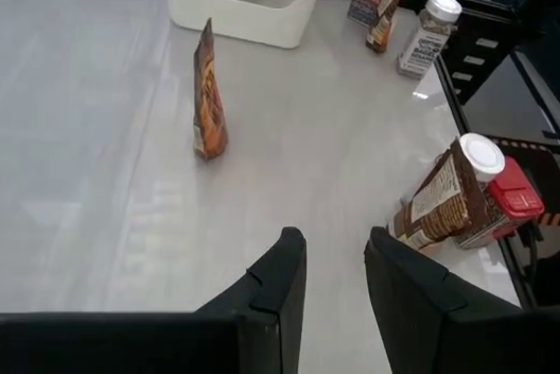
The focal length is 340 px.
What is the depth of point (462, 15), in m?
0.64
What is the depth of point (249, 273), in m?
0.07
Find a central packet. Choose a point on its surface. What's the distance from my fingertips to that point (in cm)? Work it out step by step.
Where the fingertips would meet: pixel (334, 246), depth ≈ 11.0 cm
Central packet: pixel (207, 92), depth ≈ 29.8 cm
Forward = object depth - fingertip depth = 29.8 - 11.0 = 18.8 cm
Right of the fingertips ≈ -9.2 cm
Down from the fingertips ≈ -10.0 cm
Straight-line distance = sqrt(forward^2 + right^2 + down^2) = sqrt(18.8^2 + (-9.2)^2 + (-10.0)^2) = 23.2 cm
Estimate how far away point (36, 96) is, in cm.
35.1
